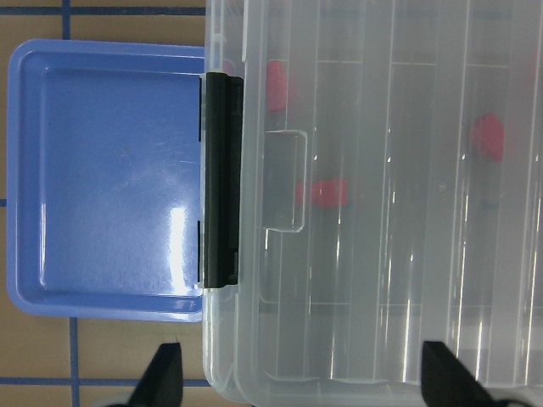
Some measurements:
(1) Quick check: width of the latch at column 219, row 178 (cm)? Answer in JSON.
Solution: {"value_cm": 3.1}
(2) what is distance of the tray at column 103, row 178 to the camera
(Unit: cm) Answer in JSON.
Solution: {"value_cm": 49.2}
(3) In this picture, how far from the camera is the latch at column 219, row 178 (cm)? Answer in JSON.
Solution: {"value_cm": 32.0}
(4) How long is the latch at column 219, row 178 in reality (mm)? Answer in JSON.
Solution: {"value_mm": 175}
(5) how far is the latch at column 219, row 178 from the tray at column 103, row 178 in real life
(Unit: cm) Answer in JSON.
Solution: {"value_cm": 24.2}
